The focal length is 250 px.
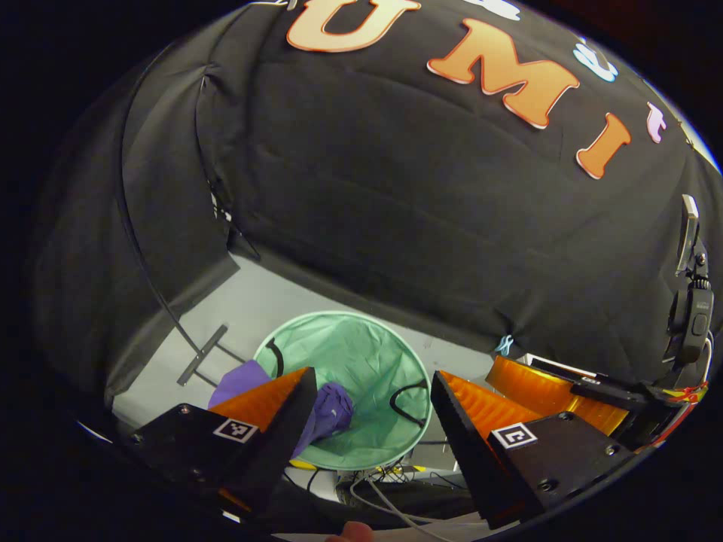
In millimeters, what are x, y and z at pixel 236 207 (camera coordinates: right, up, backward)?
(-478, 274, -803)

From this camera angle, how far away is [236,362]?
2.203 ft

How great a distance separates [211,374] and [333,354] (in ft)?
1.780

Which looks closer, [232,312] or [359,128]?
[359,128]

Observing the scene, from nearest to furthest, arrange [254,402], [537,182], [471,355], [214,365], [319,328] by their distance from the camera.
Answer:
[254,402], [319,328], [537,182], [214,365], [471,355]

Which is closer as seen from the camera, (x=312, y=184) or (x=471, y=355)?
(x=312, y=184)

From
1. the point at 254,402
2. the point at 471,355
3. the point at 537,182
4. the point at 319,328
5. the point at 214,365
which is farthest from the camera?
the point at 471,355

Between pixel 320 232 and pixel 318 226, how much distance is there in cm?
2.7

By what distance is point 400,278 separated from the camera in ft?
2.863

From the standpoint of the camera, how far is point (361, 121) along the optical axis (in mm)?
503

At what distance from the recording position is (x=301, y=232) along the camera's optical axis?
815 millimetres

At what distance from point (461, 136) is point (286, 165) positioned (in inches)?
19.66

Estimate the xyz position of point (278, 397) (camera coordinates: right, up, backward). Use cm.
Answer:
(-4.7, -7.8, -11.0)

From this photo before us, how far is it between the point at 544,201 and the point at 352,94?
62.8cm

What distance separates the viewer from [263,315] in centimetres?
78.4

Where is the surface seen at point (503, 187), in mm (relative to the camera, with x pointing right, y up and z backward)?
(388, 266, -547)

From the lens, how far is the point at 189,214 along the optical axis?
0.616m

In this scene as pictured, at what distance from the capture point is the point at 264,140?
1.948 ft

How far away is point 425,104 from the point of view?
42.7 centimetres

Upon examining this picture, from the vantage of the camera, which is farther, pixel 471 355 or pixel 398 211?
pixel 471 355

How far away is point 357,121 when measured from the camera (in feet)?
1.656

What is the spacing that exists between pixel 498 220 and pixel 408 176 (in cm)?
30.4

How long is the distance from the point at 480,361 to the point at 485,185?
37.01 inches
